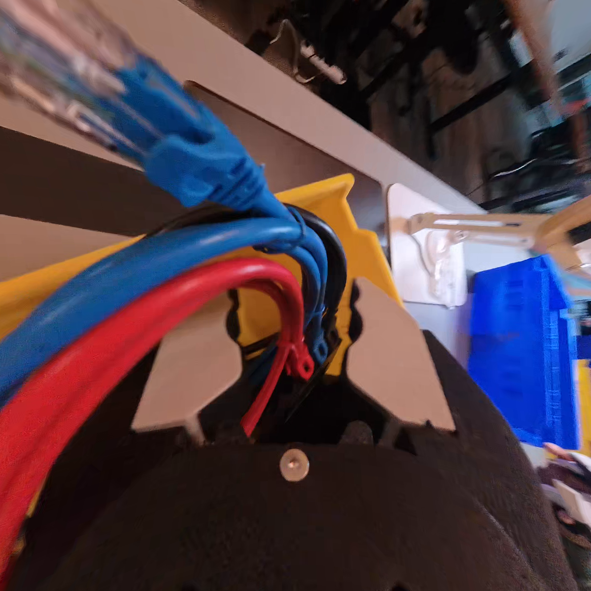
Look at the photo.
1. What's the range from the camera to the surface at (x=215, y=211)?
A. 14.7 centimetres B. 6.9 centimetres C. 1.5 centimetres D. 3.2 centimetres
B.
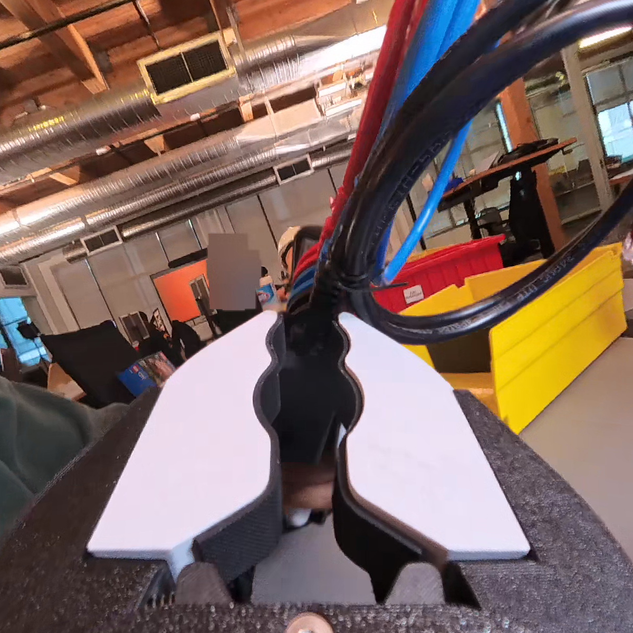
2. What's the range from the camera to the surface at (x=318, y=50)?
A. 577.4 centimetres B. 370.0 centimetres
B.
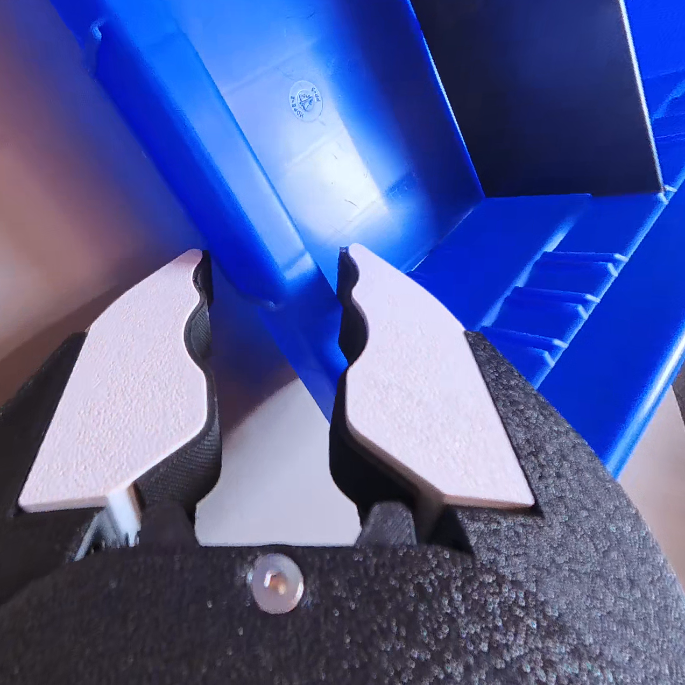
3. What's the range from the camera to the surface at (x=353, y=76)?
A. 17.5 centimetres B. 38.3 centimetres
A.
